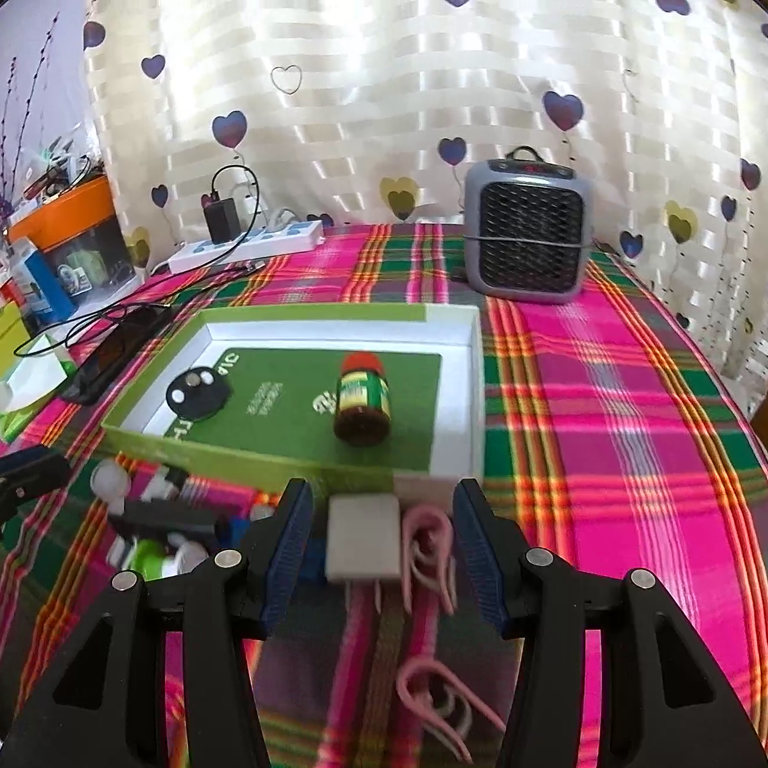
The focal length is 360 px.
Of the brown bottle and the pink clip, the one with the larger depth is the brown bottle.
Seen from the camera, of the black round disc and the white block the further one is the black round disc.
The width of the brown bottle is 2.9 cm.
Relative to the camera, the green box sits at a depth of 16.6 cm.
The green box located at (264, 458) lies at a distance from the pink clip located at (430, 547) of about 8.7 cm.
